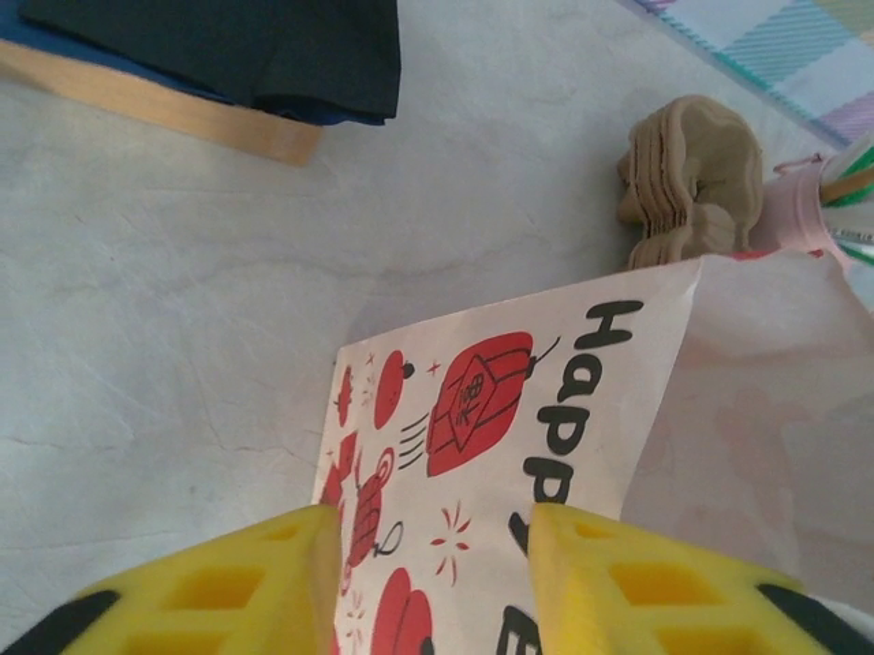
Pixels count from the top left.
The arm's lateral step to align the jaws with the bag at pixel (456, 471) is 7 millimetres to the right.
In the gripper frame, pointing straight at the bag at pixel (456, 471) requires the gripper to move down.
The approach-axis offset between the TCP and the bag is 53 millimetres.
